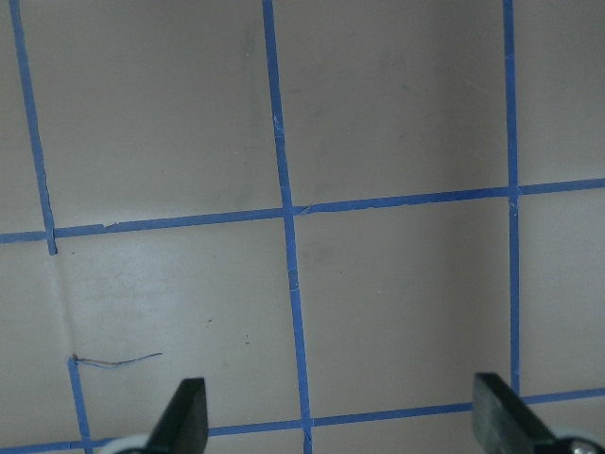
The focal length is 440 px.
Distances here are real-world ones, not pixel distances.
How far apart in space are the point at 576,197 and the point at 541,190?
1.56 inches

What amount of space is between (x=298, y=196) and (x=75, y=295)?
0.259m

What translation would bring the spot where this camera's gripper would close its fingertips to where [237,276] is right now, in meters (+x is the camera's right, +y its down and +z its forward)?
(-0.083, -0.005, 0.309)

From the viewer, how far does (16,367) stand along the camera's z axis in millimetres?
476

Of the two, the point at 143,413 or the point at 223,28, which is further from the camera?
the point at 143,413

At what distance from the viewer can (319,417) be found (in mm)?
496

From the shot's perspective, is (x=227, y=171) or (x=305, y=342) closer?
(x=227, y=171)

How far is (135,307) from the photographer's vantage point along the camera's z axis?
471 millimetres

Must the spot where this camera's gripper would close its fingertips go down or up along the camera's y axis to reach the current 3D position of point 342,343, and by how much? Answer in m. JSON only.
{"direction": "down", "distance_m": 0.071}

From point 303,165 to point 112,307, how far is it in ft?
0.831

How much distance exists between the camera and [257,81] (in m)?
0.439

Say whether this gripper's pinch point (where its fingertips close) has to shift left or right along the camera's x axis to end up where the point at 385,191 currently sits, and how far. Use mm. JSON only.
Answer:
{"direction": "right", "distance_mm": 73}

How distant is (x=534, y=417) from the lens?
0.381 feet

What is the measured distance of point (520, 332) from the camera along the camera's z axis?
0.489 m

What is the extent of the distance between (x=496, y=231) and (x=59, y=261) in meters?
0.464

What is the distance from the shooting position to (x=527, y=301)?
1.587 feet

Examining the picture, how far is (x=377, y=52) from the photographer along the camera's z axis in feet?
1.441

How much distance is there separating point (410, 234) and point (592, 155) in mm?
208

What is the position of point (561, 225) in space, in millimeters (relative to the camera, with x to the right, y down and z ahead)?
(277, -2, 472)

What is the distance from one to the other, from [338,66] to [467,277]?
261 mm

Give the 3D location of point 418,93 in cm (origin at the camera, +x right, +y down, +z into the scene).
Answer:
(11.5, -13.6, 44.6)

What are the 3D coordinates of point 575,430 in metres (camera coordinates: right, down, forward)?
(0.316, 0.238, 0.509)

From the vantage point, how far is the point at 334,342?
19.05 inches

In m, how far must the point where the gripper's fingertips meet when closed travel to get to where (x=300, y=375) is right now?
0.345
